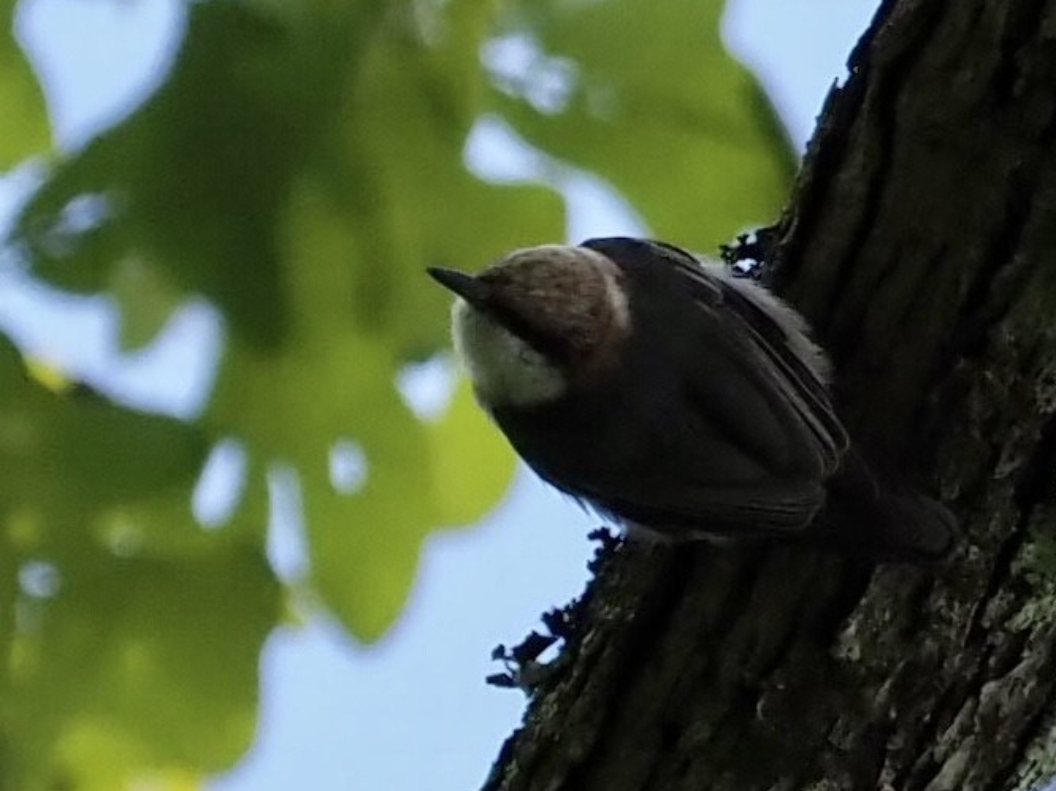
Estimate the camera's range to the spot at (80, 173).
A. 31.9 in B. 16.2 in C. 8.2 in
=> B. 16.2 in
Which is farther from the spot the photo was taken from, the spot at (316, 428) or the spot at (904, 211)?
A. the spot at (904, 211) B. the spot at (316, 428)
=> B. the spot at (316, 428)
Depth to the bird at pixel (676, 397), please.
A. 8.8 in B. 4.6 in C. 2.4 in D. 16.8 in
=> D. 16.8 in
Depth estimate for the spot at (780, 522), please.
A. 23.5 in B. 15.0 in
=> B. 15.0 in
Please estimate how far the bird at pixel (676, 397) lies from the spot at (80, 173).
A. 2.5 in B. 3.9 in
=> B. 3.9 in
